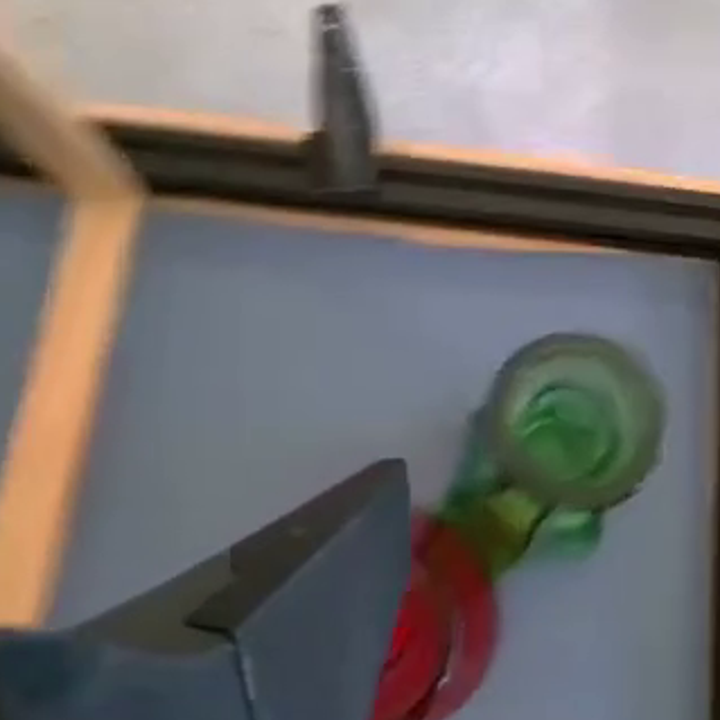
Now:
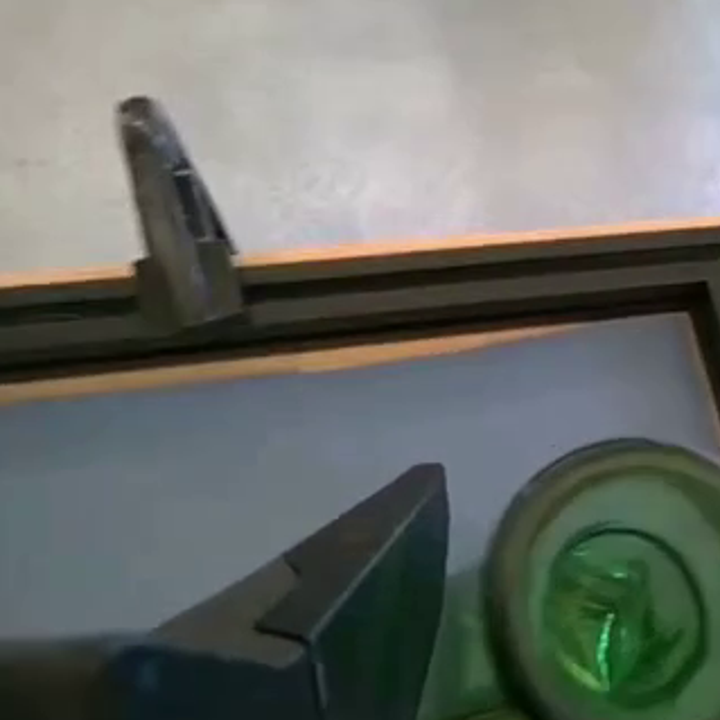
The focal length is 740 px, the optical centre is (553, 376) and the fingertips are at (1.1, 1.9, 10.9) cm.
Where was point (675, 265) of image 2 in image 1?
[713, 222]
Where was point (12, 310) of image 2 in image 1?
[223, 151]
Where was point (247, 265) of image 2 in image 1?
[386, 153]
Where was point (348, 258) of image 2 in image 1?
[464, 163]
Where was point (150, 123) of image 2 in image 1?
[339, 27]
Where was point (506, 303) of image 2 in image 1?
[573, 224]
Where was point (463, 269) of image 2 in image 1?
[546, 190]
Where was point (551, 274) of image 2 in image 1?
[614, 209]
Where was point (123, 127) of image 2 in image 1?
[318, 27]
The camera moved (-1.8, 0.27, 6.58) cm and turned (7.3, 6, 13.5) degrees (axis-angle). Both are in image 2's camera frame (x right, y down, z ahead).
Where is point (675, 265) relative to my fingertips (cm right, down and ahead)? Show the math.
Match in image 1: (713, 222)
Lens distortion: small
Without the rotation = (713, 222) rotated by (-7.3, -6, -13.5) degrees = (604, 296)
Disparity in x = 604 - 675 = -71 px
Pixels from centre = 604 - 553 = 51 px
Depth = (focal length * move right - pixels from centre * move ahead) / disparity = (740 * (-1.8) - 51 * 6.58) / (-71) = (-1332 - 335.58) / (-71) = -1667.58 / (-71) = 23.5 cm
Right of the camera = (x - centre x) * depth / focal length = (675 - 553) * 23.5 / 740 = 3.9 cm
Down from the camera = (y - centre y) * depth / focal length = (265 - 376) * 23.5 / 740 = -3.5 cm
Offset = (right, down, depth) - fingertips = (3.9, -3.5, 23.5) - (1.1, 1.9, 10.9) = (2.8, -5.4, 12.6) cm
Is that point where the fingertips would close? no
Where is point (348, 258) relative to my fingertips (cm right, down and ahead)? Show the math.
Match in image 1: (464, 163)
Lens distortion: small
Without the rotation = (464, 163) rotated by (-7.3, -6, -13.5) degrees = (352, 293)
Disparity in y = 293 - 258 = 35 px
Pixels from centre = 293 - 376 = -83 px
Depth = (focal length * move down - pixels from centre * move ahead) / disparity = (740 * 0.27 - (-83) * 6.58) / 35 = (199.8 - (-546.14)) / 35 = 745.94 / 35 = 21.3 cm
Right of the camera = (x - centre x) * depth / focal length = (348 - 553) * 21.3 / 740 = -5.9 cm
Down from the camera = (y - centre y) * depth / focal length = (258 - 376) * 21.3 / 740 = -3.4 cm
Offset = (right, down, depth) - fingertips = (-5.9, -3.4, 21.3) - (1.1, 1.9, 10.9) = (-7.0, -5.3, 10.4) cm
Is that point where the fingertips would close? no
